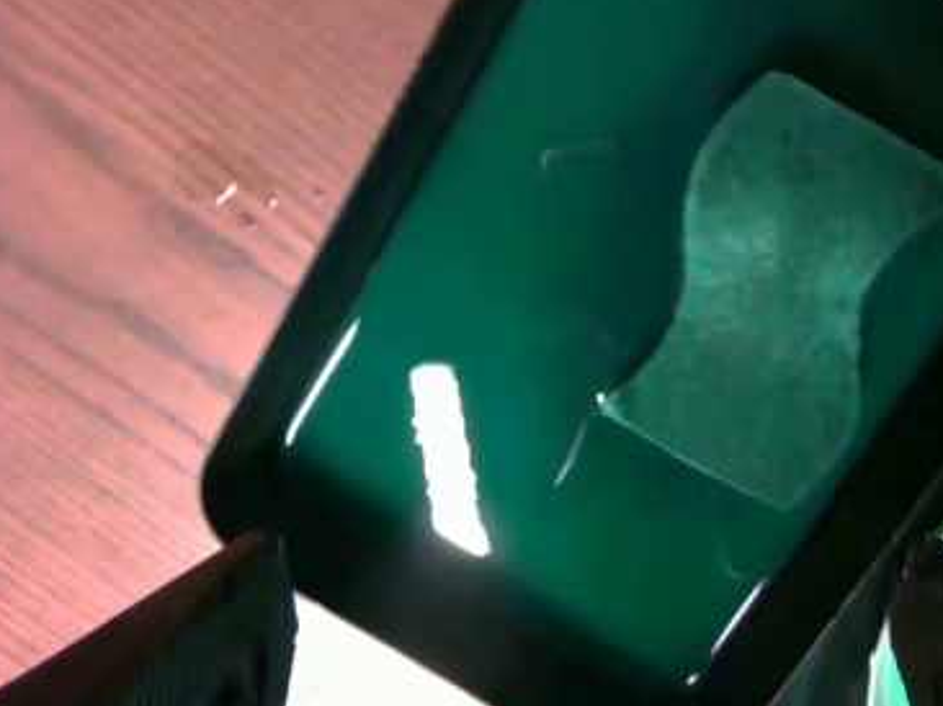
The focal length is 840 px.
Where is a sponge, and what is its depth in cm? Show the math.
Pixel: (812, 191)
Endpoints: (696, 468), (857, 116)
Span in pixels = √((857 - 696)² + (468 - 116)²) = 387 px
Real span ≈ 11.9 cm
Distance = focal length · real span / span in pixels = 840 · 11.9 / 387 = 25.8 cm
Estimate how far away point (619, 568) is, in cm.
29.5
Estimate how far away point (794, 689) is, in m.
0.292
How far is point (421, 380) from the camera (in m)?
0.288
